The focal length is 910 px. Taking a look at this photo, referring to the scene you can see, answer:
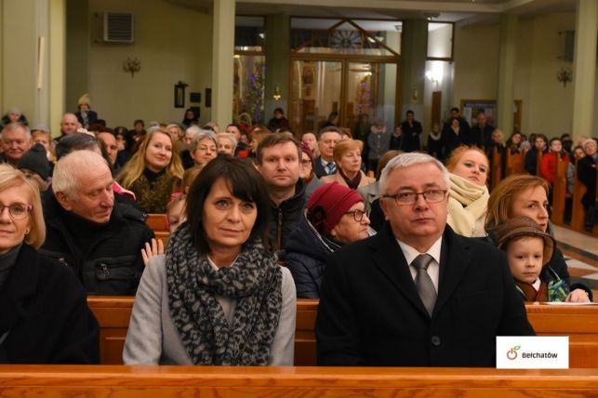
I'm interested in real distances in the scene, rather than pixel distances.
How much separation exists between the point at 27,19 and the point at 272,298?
416 inches

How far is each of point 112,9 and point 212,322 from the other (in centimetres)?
1954

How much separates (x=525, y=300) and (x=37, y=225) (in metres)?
2.09

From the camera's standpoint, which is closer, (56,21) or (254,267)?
(254,267)

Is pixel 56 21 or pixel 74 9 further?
pixel 74 9

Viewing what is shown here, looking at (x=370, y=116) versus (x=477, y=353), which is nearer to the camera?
(x=477, y=353)

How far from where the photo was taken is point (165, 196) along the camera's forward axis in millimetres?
6809

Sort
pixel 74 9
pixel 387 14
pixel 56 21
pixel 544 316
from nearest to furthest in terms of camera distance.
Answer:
pixel 544 316 → pixel 56 21 → pixel 74 9 → pixel 387 14

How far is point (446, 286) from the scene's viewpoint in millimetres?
2863

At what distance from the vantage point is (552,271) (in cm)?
425

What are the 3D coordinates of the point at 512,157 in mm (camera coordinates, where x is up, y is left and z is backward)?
(815, -4211, -18000)

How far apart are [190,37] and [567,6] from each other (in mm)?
9238

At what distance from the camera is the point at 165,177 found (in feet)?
22.7

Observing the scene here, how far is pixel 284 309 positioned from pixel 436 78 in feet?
75.5

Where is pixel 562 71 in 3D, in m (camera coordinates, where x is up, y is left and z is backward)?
(3.50, -7.21, -25.05)

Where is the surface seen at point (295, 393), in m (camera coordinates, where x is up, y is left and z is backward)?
(-0.49, 0.01, -2.31)

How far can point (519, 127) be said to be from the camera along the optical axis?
25453 millimetres

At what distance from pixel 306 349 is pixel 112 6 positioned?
19159mm

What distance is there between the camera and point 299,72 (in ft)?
81.2

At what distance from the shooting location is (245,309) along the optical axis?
284cm

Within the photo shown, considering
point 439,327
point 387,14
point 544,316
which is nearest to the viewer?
point 439,327

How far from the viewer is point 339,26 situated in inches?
963

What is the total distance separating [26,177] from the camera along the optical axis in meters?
3.18
